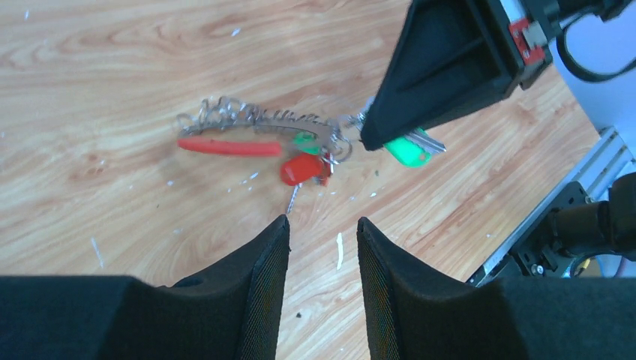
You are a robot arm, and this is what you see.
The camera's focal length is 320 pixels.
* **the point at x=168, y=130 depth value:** 27.6 cm.
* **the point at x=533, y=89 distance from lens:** 52.3 cm.
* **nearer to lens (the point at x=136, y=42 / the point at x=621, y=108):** The point at x=136, y=42.
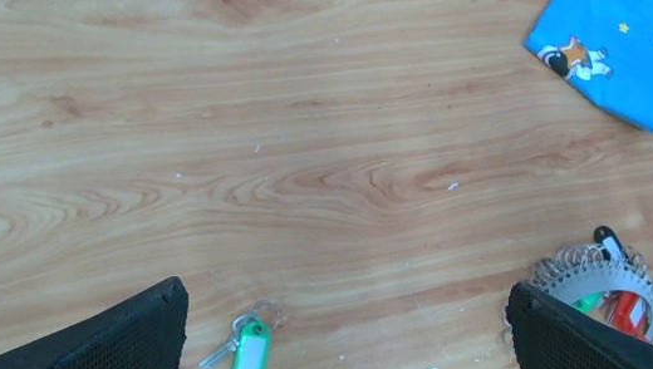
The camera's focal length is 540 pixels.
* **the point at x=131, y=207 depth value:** 40.3 cm.
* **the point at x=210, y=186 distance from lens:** 41.9 cm.
